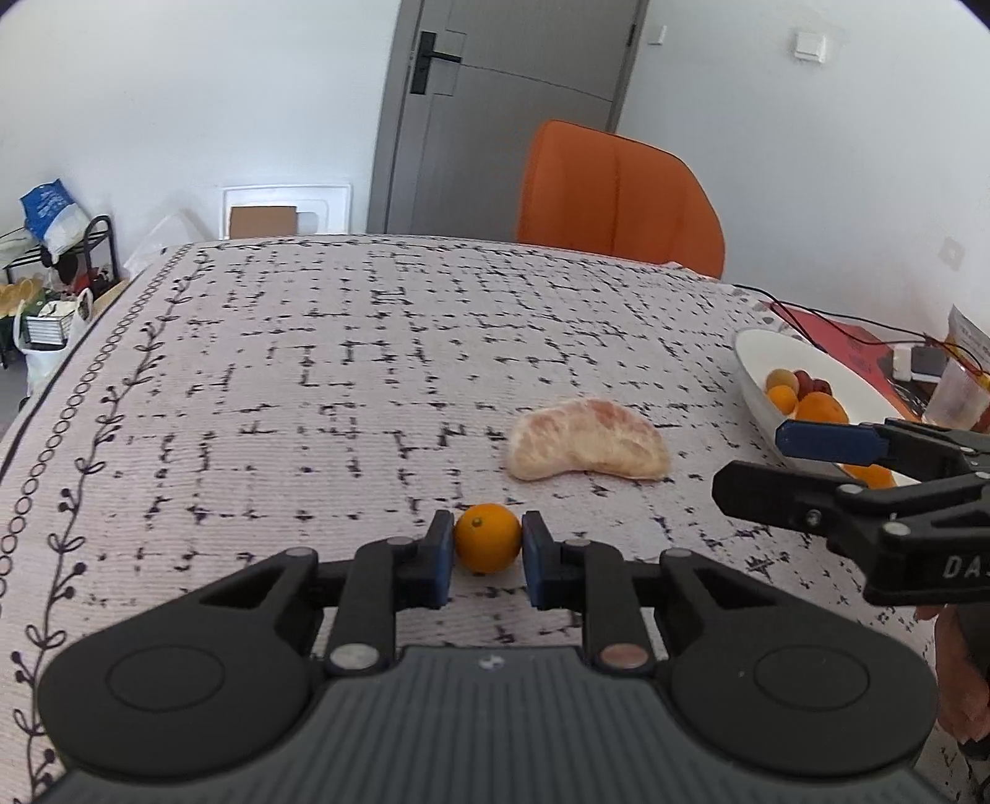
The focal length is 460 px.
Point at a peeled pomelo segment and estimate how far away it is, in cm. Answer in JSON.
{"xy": [587, 448], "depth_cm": 21.5}
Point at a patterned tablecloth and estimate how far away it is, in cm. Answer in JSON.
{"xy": [310, 383], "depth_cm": 22.5}
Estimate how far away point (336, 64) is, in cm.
112.0
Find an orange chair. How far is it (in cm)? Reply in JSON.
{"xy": [618, 198], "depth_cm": 77.2}
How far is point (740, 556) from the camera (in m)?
0.19
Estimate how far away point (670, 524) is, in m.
0.20
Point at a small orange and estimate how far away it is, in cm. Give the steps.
Location: (486, 537)
Edge pixels: (487, 503), (487, 574)
Apparent span = 574 − 503 = 71 px
True span ≈ 2.4 cm
Depth = focal length × true span / apparent span = 460 × 2.4 / 71 = 15.5 cm
